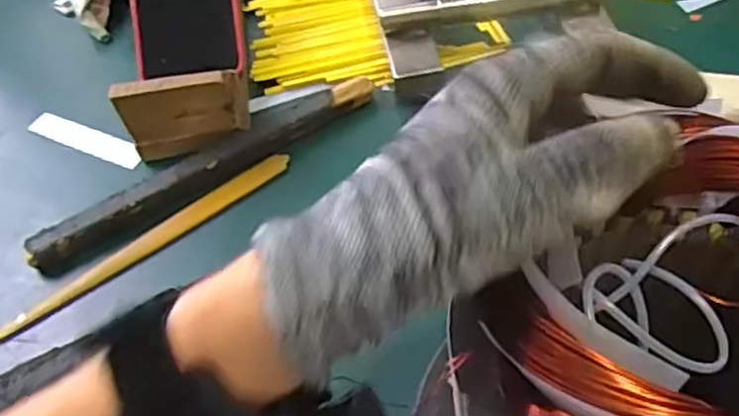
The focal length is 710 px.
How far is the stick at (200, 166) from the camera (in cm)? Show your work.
Edge pixels: (31, 266), (372, 82)
Actual span ≈ 27.8 cm
Apparent span = √((372 - 31)² + (266 - 82)²) = 387 px
Distance from the camera = focal length · actual span / apparent span = 710 · 27.8 / 387 = 51.0 cm
